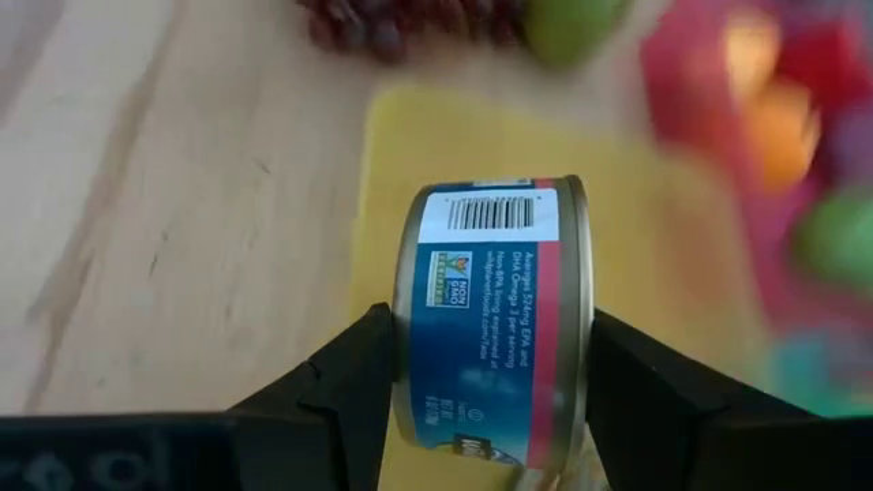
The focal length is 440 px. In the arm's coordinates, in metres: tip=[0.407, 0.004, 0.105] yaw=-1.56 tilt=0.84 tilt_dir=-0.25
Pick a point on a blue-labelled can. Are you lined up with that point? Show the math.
Blue-labelled can: pixel (498, 321)
Going straight down, the gripper lands at: (482, 321)
Error right in the picture ≈ -0.003 m
Error up in the picture ≈ -0.005 m
Picture right, in the arm's axes = (cos(yaw), sin(yaw)) = (cos(-1.56), sin(-1.56)) = (0.011, -1.000)
Picture up, in the arm's axes = (-sin(yaw), cos(yaw)) = (1.000, 0.011)
Move = error right × picture right + error up × picture up = -0.003 × (0.011, -1.000) + (-0.005) × (1.000, 0.011) = (-0.005, 0.003) m
Target = tip + move = (0.407, 0.004) + (-0.005, 0.003) = (0.402, 0.007) m
Distance to move = √((-0.005)² + 0.003²) = 0.006 m
Lined up (within 0.02 m)? 0.006 < 0.02, so yes
